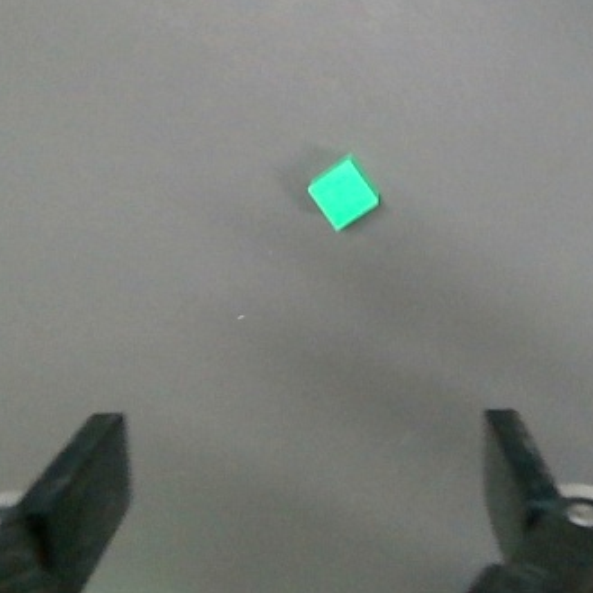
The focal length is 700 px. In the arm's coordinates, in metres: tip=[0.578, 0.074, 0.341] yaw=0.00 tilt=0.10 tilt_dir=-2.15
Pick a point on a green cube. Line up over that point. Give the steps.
Green cube: at (343, 191)
Going straight down, the gripper lands at: (361, 209)
Gap right in the image ≈ -0.013 m
Gap up in the image ≈ 0.012 m
Image right, in the arm's axes = (cos(yaw), sin(yaw)) = (cos(0.00), sin(0.00)) = (1.000, 0.000)
Image up, in the arm's axes = (-sin(yaw), cos(yaw)) = (0.000, 1.000)
Move = gap right · image right + gap up · image up = -0.013 · (1.000, 0.000) + 0.012 · (0.000, 1.000) = (-0.013, 0.012) m
Target = tip + move = (0.578, 0.074) + (-0.013, 0.012) = (0.565, 0.086) m
Length of the move = √((-0.013)² + 0.012²) = 0.018 m
Already lined up (within 0.02 m)? 0.018 < 0.02, so yes
